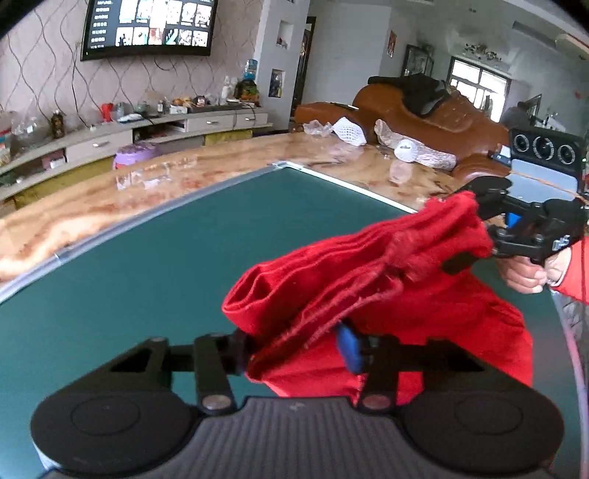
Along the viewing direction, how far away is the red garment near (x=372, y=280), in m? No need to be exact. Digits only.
0.12
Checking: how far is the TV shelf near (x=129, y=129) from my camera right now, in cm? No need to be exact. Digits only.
140
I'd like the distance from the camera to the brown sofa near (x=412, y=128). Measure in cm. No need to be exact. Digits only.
180
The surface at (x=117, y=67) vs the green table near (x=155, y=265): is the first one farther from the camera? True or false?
true
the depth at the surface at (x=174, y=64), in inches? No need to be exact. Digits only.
66
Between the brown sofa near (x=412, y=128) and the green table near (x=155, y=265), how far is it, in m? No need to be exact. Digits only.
2.09
